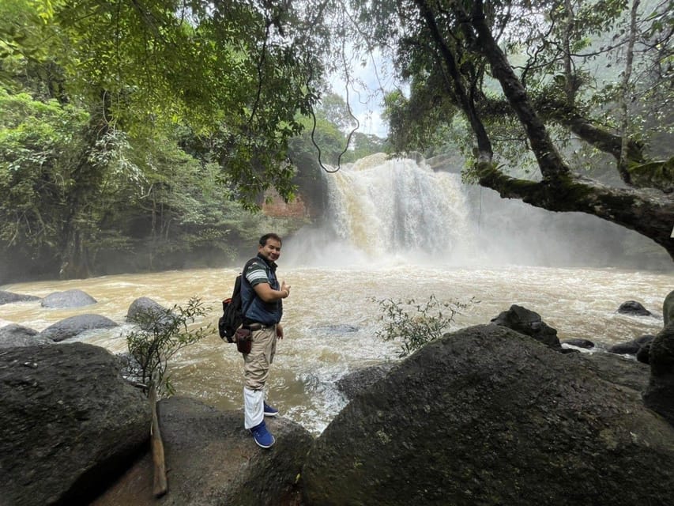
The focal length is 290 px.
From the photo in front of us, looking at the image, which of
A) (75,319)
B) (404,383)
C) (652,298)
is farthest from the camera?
(652,298)

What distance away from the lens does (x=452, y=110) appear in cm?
690

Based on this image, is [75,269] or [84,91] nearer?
[84,91]

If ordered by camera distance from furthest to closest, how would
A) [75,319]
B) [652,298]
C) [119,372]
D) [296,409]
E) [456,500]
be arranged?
[652,298], [75,319], [296,409], [119,372], [456,500]

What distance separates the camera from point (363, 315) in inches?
305

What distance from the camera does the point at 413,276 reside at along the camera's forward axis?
14062 millimetres

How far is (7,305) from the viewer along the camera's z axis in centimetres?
891

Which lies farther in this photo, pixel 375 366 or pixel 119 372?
pixel 375 366

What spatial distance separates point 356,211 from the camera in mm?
21438

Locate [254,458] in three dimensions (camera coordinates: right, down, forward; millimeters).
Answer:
(-552, 1384, 1959)

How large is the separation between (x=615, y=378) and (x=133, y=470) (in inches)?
158

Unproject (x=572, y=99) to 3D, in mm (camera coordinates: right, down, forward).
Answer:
(3557, -2322, 4402)

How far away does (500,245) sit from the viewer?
22938 mm

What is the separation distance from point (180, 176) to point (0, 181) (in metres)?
6.25

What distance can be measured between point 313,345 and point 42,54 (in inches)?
212

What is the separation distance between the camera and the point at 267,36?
3049mm

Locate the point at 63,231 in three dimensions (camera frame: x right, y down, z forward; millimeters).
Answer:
(-13348, -1061, 14227)

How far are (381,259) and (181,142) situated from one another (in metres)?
16.9

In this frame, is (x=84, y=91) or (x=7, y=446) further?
(x=84, y=91)

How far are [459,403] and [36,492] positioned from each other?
2309 millimetres

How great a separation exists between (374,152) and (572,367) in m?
34.0

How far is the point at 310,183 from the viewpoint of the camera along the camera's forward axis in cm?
2164

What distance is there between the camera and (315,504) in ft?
5.72
